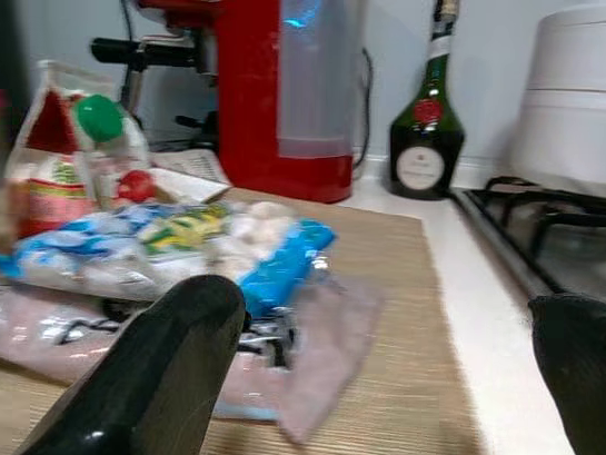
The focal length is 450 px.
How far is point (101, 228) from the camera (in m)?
0.177
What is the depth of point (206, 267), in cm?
17.0
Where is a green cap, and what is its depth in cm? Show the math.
Position in the image: (99, 116)
Endpoints: (91, 96), (108, 139)
Apparent span = sqrt((108 - 91)^2 + (139 - 96)^2) = 46 px
Actual span: about 2.7 cm
Distance = focal length * actual span / apparent span = 450 * 2.7 / 46 = 26.4 cm
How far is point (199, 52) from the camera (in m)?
0.510
